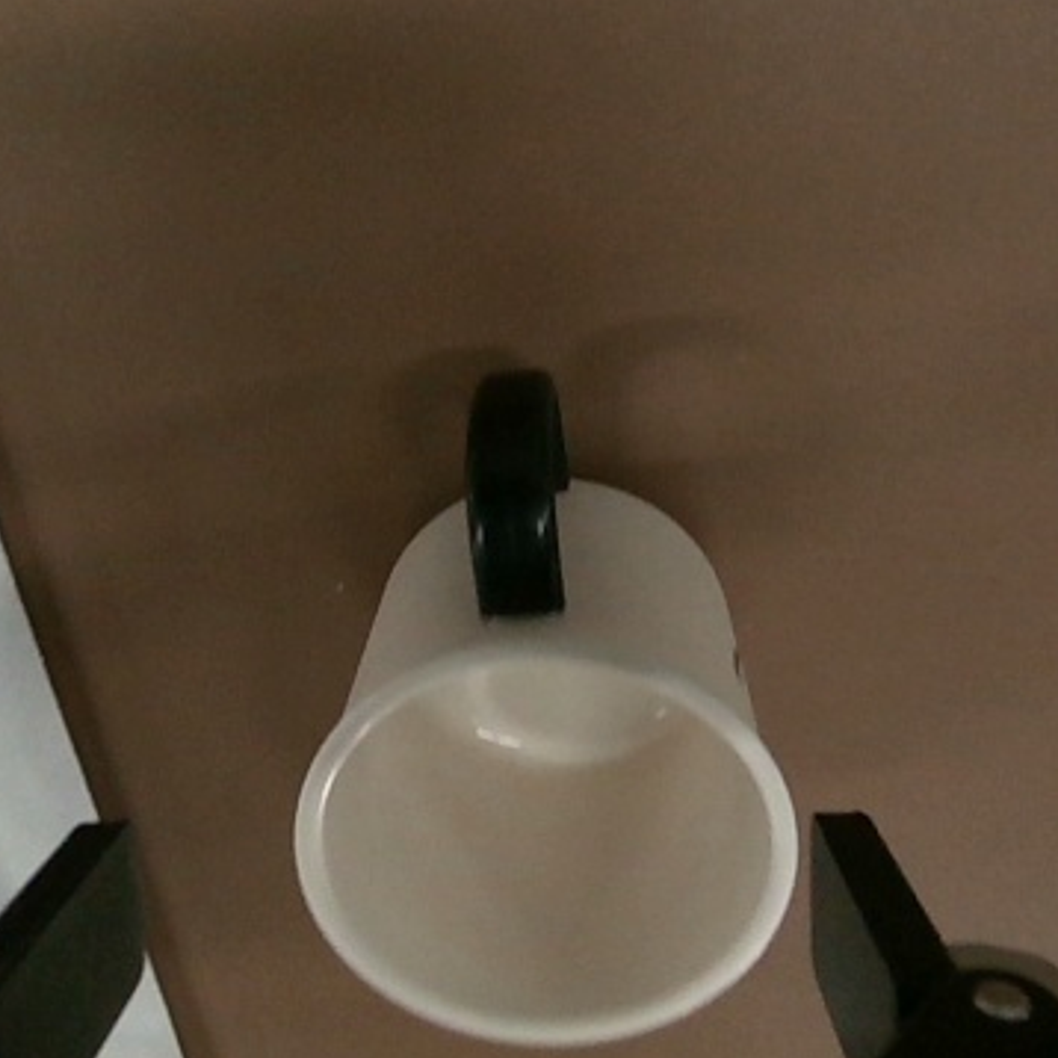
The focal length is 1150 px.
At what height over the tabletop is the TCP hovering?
Approx. 12.4 cm.
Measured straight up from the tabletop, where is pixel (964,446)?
Approx. 0.0 cm.
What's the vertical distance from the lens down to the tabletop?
Approx. 25.4 cm.
